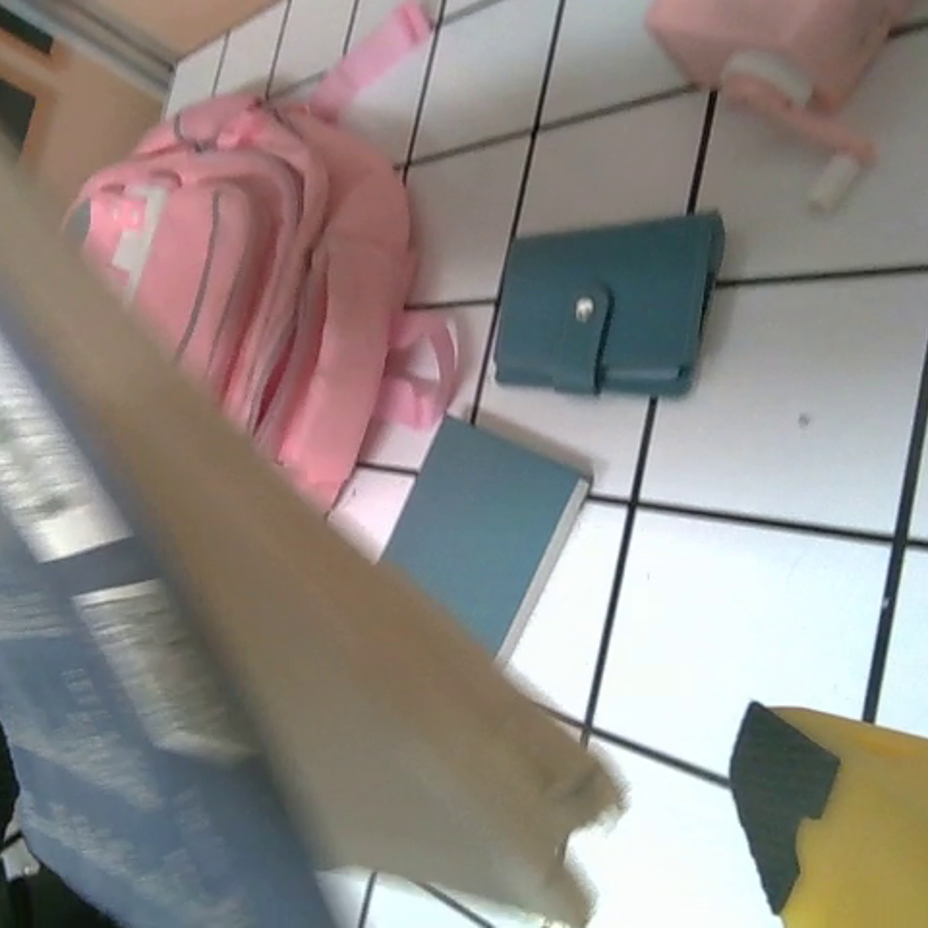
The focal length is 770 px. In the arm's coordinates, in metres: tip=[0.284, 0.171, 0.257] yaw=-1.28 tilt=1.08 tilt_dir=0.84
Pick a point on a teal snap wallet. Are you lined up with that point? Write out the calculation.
Teal snap wallet: pixel (615, 310)
Going straight down, the gripper lands at: (370, 754)
Gap right in the image ≈ -0.053 m, after correcting for the viewing angle (in raw pixels, the point is right of the landing spot)
Gap up in the image ≈ 0.192 m
Image right, in the arm's axes = (cos(yaw), sin(yaw)) = (cos(-1.28), sin(-1.28)) = (0.287, -0.958)
Image up, in the arm's axes = (-sin(yaw), cos(yaw)) = (0.958, 0.287)
Move = gap right · image right + gap up · image up = -0.053 · (0.287, -0.958) + 0.192 · (0.958, 0.287) = (0.169, 0.106) m
Goal = tip + move = (0.284, 0.171) + (0.169, 0.106) = (0.453, 0.277) m
Length of the move = √(0.169² + 0.106²) = 0.199 m
Lined up (within 0.02 m)? 0.199 ≥ 0.02, so no
